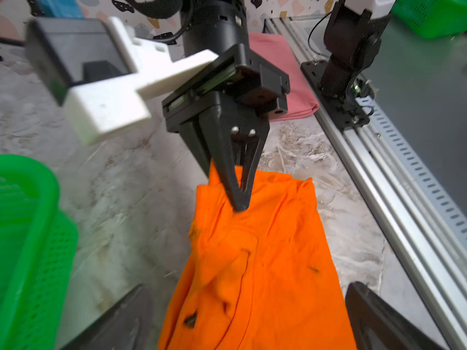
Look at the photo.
If I'm the end effector, what's the offset to the orange t-shirt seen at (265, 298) from my fingertips? No need to be exact.
2 centimetres to the right, 13 centimetres down, 9 centimetres forward
